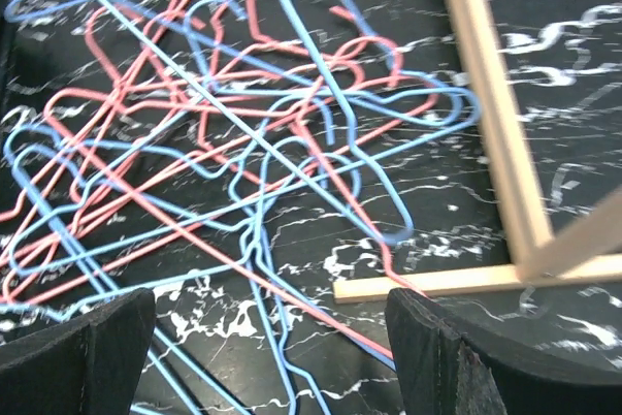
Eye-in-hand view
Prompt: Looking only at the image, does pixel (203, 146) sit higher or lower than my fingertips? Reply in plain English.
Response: Pixel (203, 146) is higher in the image.

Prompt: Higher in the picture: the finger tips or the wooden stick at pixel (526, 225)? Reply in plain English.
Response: In the picture, the wooden stick at pixel (526, 225) appears higher than the finger tips.

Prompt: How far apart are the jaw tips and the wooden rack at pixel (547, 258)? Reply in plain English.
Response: Distance is 7.4 inches.

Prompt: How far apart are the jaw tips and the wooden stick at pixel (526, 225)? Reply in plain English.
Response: Distance is 8.0 inches.

